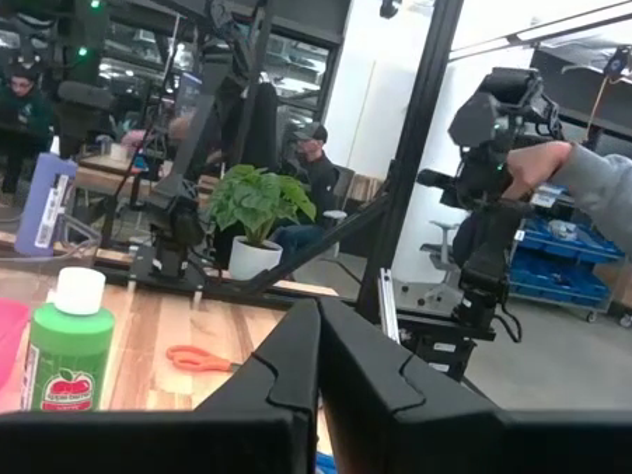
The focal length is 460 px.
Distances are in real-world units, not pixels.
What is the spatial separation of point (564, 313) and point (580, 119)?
2.157 metres

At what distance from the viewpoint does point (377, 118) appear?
14.099 feet

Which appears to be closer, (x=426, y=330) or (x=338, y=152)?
(x=426, y=330)

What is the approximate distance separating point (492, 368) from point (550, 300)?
7.105 ft

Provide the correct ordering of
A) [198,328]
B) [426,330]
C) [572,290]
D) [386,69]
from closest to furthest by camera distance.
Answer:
[198,328] → [426,330] → [386,69] → [572,290]

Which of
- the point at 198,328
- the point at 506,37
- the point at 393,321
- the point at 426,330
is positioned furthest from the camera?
the point at 506,37

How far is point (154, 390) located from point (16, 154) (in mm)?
3628

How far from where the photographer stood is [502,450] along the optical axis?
0.037 metres

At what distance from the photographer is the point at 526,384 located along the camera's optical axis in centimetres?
309.5

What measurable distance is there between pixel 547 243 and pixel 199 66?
4.996 metres

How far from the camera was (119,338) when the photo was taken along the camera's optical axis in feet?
1.809

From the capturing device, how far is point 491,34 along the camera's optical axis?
3457 mm

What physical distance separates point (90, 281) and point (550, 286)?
533.9 cm

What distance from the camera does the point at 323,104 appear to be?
4356 millimetres

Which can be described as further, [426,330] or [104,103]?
[426,330]

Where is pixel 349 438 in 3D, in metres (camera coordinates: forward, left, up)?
(0.078, -0.006, -0.035)

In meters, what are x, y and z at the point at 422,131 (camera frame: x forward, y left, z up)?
(0.814, -0.185, 0.185)

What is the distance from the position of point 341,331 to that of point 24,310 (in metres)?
0.448

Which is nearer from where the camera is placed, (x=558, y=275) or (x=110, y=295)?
(x=110, y=295)

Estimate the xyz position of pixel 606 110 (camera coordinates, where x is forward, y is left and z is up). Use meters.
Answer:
(4.692, -2.846, 1.250)

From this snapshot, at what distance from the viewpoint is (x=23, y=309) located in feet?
1.386

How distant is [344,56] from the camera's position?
4.261 metres

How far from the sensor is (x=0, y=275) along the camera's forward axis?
586 mm
